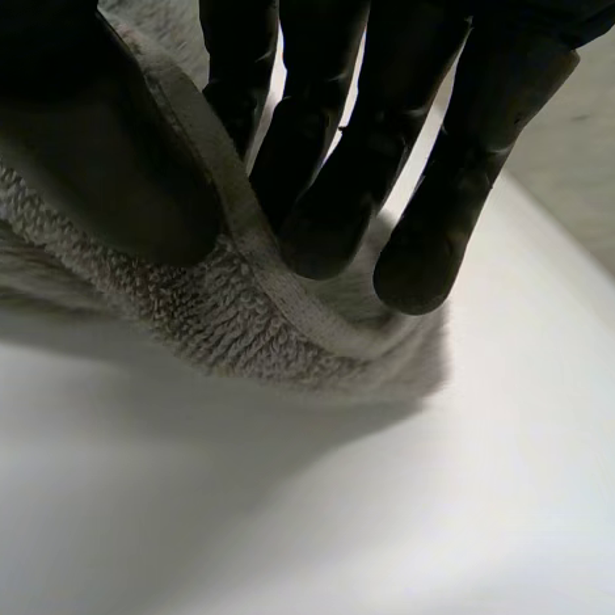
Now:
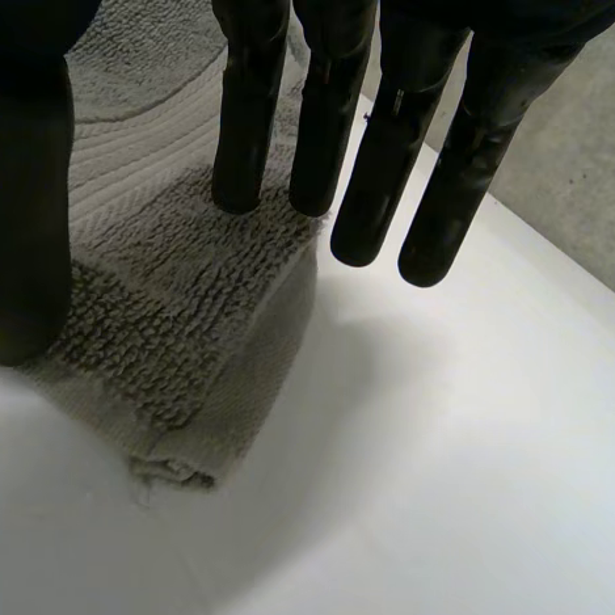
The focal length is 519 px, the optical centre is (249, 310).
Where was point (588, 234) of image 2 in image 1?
out of view
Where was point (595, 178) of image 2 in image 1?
out of view
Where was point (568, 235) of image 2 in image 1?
out of view
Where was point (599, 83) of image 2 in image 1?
out of view
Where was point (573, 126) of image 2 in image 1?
out of view
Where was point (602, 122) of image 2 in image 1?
out of view
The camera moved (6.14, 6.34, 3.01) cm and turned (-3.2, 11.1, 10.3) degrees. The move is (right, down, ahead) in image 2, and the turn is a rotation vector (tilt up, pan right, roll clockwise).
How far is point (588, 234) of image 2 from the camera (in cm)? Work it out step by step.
Match in image 1: out of view, so can't triangulate
Depth by eye ≈ 50.5 cm
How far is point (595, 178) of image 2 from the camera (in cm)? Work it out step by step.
Match in image 1: out of view, so can't triangulate
Depth by eye ≈ 49.6 cm
